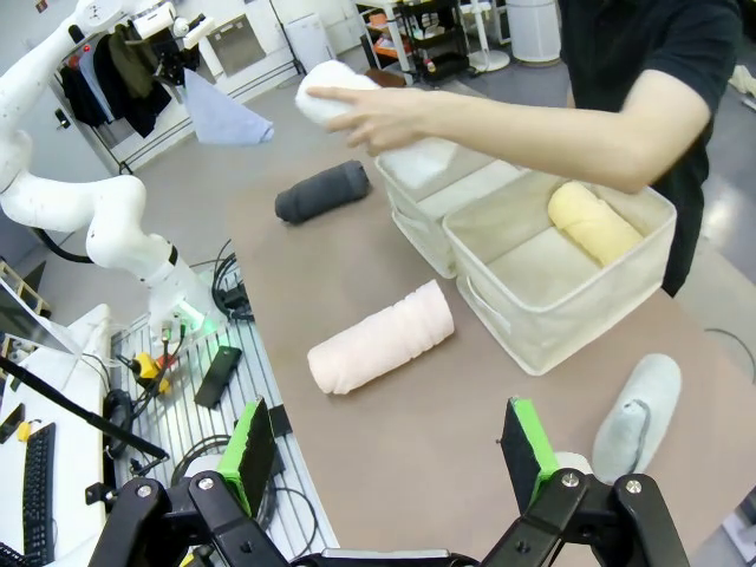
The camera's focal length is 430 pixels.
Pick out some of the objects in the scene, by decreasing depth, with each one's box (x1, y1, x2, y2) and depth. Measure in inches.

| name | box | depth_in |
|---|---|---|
| black jacket | [94, 37, 171, 137] | 136.2 |
| black jacket | [60, 66, 107, 126] | 125.6 |
| white trash can | [507, 0, 561, 64] | 101.0 |
| dark gray rolled towel | [275, 161, 370, 224] | 34.3 |
| cream fabric storage bin | [376, 148, 521, 279] | 25.4 |
| cream fabric storage bin | [443, 171, 677, 376] | 24.9 |
| yellow rolled towel | [548, 182, 643, 267] | 24.6 |

